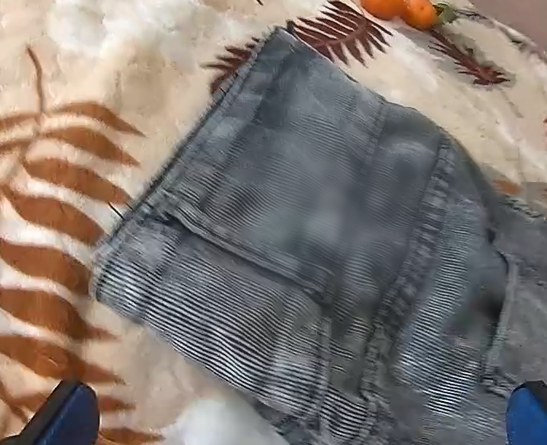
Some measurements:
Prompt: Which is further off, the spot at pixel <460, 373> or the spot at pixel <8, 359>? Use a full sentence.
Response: Of the spot at pixel <460, 373> and the spot at pixel <8, 359>, the more remote from the camera is the spot at pixel <460, 373>.

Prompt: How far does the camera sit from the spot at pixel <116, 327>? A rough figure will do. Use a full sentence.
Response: The z-distance from the camera to the spot at pixel <116, 327> is 6 in.

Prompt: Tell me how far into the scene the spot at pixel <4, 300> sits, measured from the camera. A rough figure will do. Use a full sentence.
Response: The range from the camera to the spot at pixel <4, 300> is 6 in.

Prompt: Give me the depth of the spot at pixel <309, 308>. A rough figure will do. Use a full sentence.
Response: Measured from the camera, the spot at pixel <309, 308> is 6 in away.

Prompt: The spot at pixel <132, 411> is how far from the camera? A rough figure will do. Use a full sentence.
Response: The spot at pixel <132, 411> is at a depth of 6 in.

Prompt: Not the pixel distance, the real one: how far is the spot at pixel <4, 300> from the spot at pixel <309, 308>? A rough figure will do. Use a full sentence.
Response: The Euclidean distance from the spot at pixel <4, 300> to the spot at pixel <309, 308> measures 4 in.

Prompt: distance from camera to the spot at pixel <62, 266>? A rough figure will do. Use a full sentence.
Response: The estimated depth of the spot at pixel <62, 266> from the camera is 6 in.

